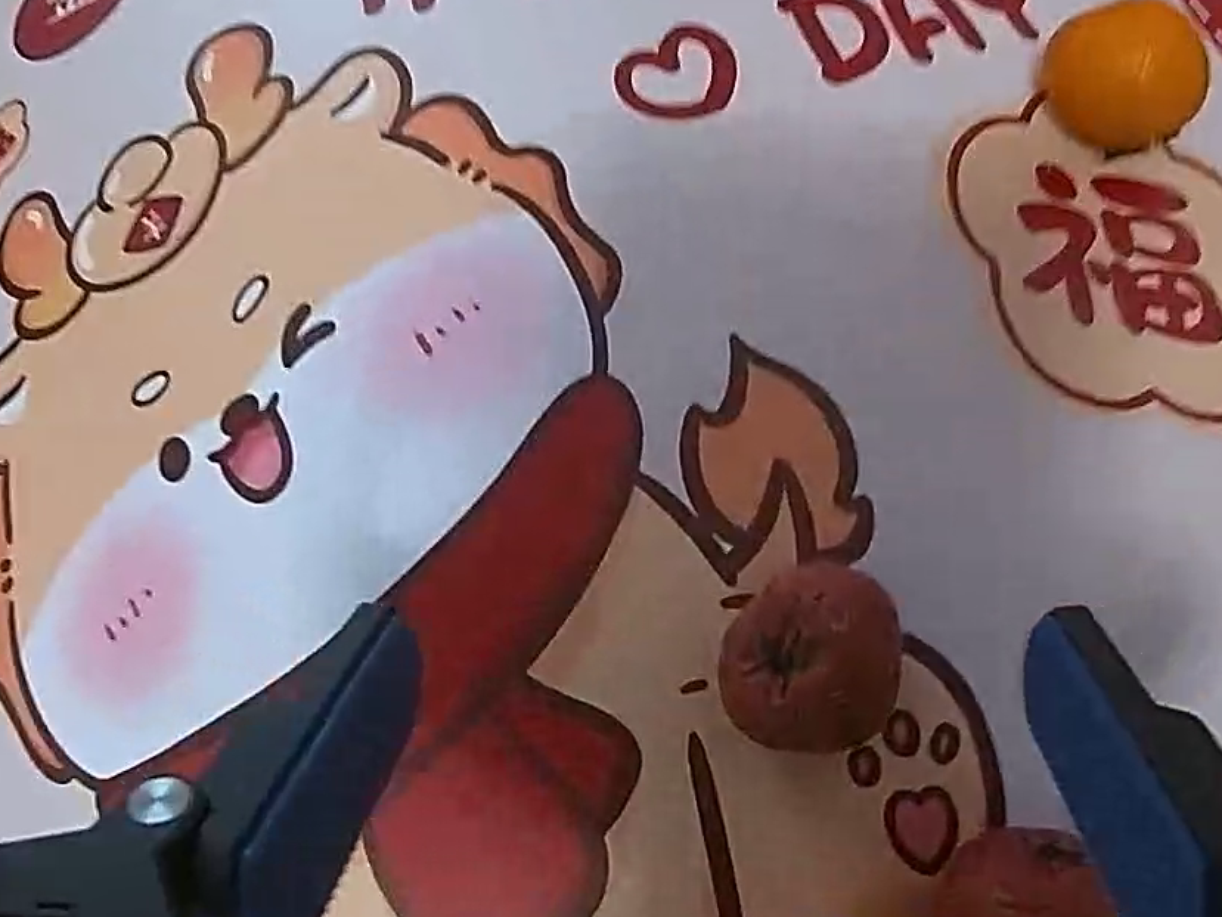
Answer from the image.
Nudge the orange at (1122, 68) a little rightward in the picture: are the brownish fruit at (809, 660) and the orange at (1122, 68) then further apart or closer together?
further apart
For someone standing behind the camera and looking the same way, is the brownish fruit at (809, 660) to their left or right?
right
